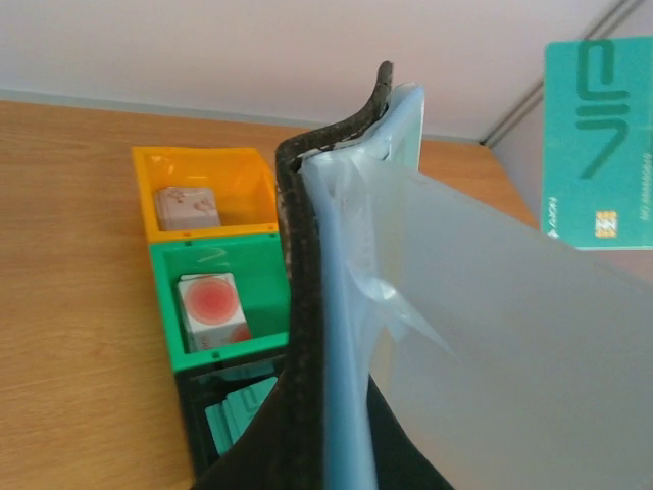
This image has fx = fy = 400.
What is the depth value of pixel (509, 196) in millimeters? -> 835
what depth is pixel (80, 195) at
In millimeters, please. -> 448
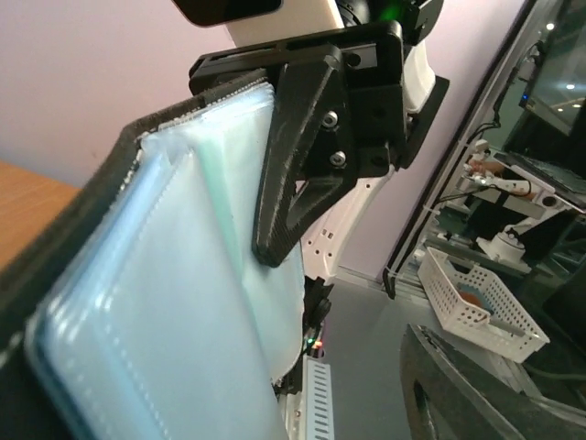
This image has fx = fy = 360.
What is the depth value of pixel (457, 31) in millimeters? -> 670
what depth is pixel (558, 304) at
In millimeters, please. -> 1829
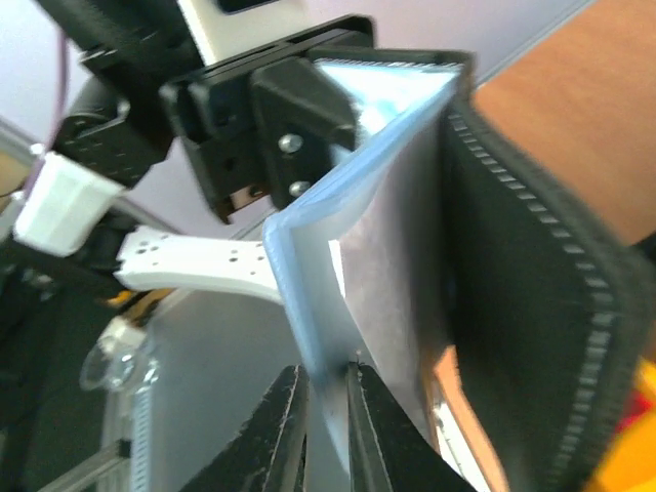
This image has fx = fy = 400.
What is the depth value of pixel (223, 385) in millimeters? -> 614
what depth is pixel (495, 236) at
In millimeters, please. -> 82
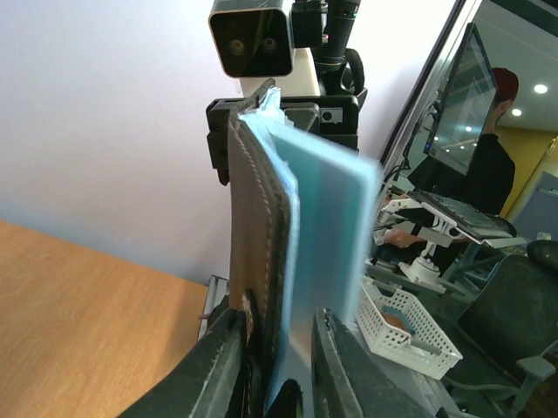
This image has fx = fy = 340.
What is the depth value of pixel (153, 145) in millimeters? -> 742
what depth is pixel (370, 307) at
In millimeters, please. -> 873
